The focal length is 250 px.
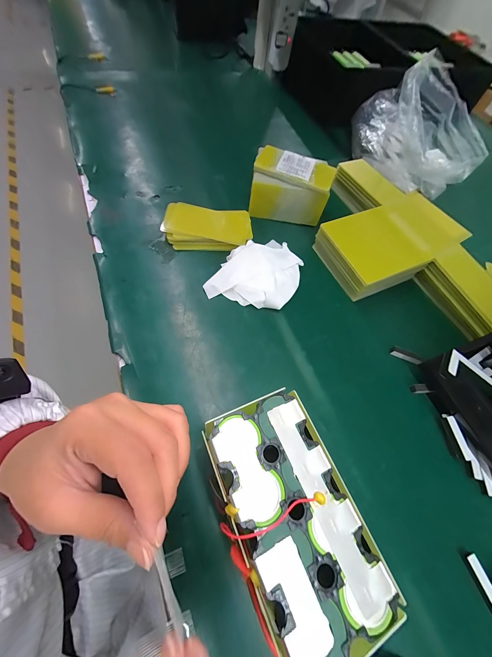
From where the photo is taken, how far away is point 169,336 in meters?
0.34

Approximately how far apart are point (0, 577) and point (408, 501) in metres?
0.37

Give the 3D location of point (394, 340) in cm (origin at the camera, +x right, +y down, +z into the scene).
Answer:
(23.4, 1.9, 39.0)

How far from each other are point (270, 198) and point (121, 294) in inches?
11.69

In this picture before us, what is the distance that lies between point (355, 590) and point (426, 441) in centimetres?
25.4

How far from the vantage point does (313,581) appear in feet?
0.46

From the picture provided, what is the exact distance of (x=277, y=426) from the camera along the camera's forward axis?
0.18 meters

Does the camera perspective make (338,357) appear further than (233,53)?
No

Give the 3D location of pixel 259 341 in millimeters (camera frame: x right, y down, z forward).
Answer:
(19, 18, 357)

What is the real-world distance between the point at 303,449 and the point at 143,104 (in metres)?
0.80

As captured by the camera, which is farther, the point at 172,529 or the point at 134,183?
the point at 134,183

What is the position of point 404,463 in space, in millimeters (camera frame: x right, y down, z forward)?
(199, 169, 310)

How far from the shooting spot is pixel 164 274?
39.1 cm

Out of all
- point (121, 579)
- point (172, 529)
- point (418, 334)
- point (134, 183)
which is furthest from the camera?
point (134, 183)

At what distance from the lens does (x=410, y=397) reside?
13.82 inches

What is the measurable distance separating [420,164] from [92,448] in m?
0.71

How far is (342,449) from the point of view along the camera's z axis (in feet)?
1.01

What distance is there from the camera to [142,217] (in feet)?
1.43

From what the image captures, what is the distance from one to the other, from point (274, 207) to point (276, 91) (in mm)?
565

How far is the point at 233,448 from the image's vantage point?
0.17m

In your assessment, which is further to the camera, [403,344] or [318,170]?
[318,170]

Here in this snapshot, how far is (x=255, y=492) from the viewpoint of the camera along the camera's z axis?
0.16 meters

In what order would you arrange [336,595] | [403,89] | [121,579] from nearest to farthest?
[336,595]
[121,579]
[403,89]
